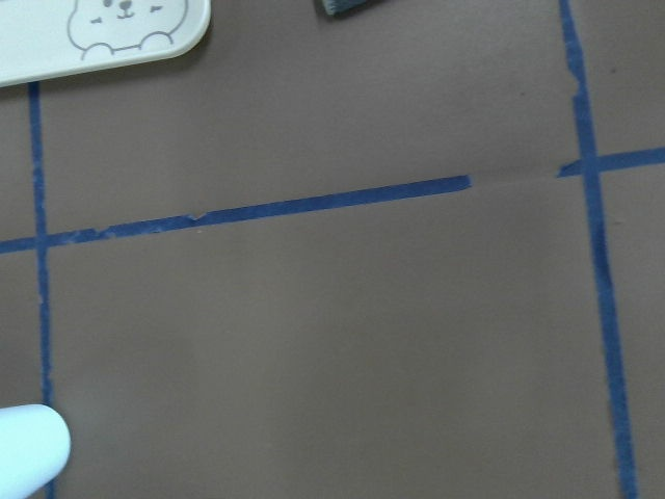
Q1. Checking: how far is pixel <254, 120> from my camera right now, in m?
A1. 0.347 m

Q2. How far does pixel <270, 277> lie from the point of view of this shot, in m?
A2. 0.337 m

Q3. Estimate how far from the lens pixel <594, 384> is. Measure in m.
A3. 0.293 m

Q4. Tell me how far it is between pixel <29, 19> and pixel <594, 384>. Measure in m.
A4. 0.498 m

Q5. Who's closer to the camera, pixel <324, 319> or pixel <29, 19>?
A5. pixel <324, 319>

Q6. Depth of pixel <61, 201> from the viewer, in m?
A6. 0.374 m

